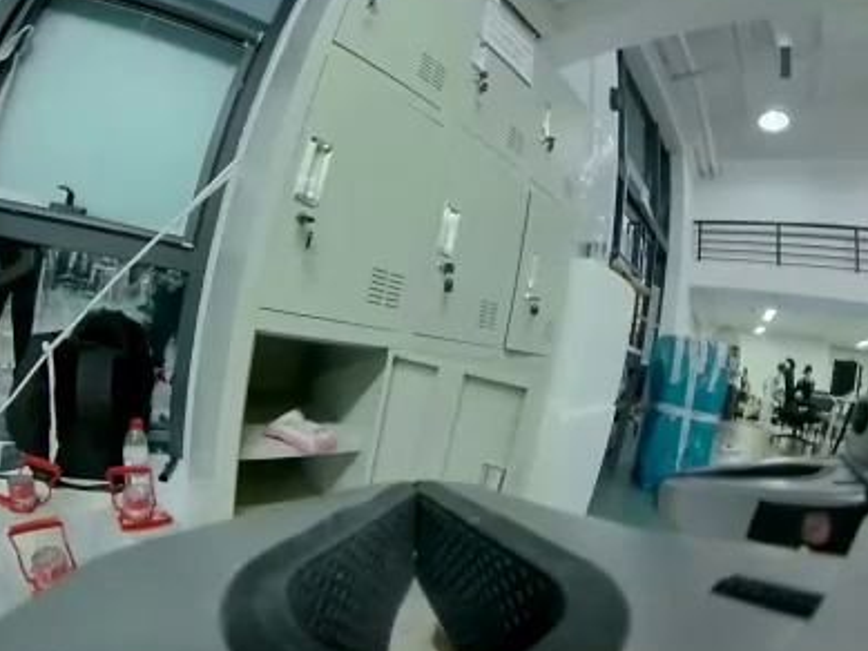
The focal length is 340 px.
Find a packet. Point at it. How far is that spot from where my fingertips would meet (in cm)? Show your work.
Where the fingertips would meet: at (431, 473), depth ≈ 11.0 cm
Packet: at (300, 429), depth ≈ 58.4 cm
Ahead = object depth - fingertip depth = 58.4 - 11.0 = 47.4 cm
Right of the fingertips ≈ -20.6 cm
Down from the fingertips ≈ 14.8 cm
Distance = sqrt(ahead^2 + right^2 + down^2) = sqrt(47.4^2 + (-20.6)^2 + 14.8^2) = 53.8 cm
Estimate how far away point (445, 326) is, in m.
0.680
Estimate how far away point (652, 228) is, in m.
3.990
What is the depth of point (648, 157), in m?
3.874
